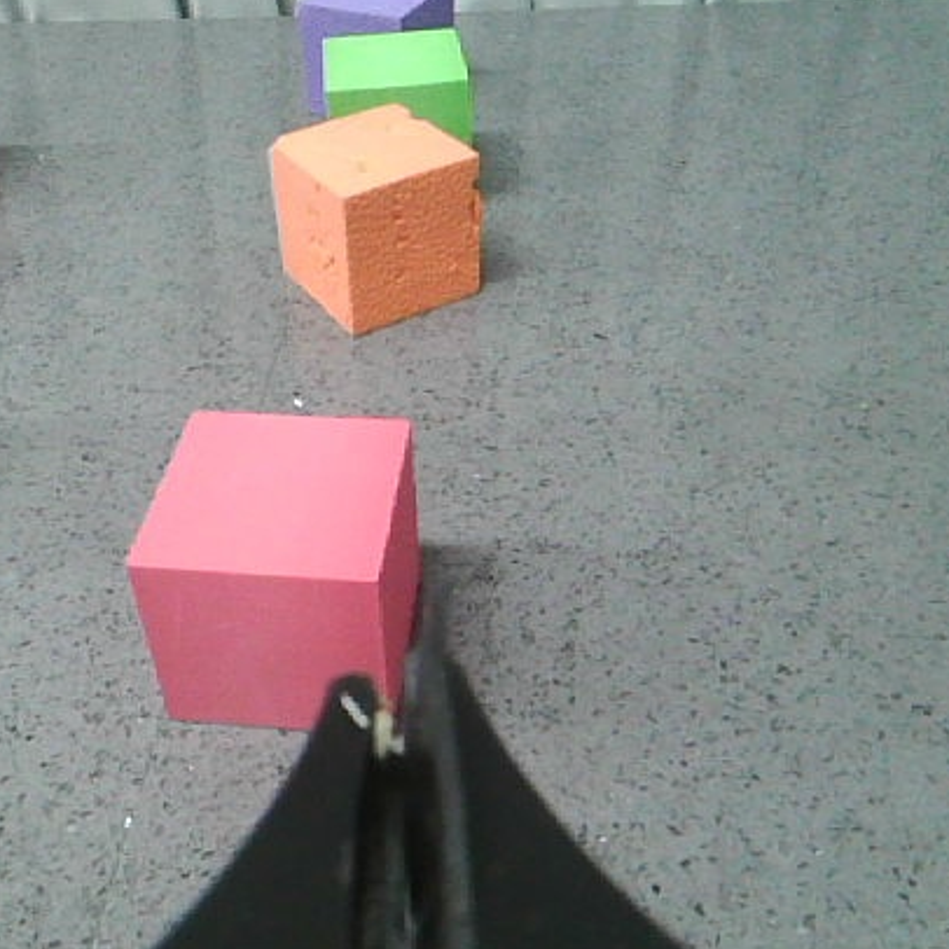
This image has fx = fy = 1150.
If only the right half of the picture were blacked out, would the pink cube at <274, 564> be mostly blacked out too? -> no
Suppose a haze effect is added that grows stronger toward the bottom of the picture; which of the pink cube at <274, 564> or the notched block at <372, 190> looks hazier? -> the pink cube
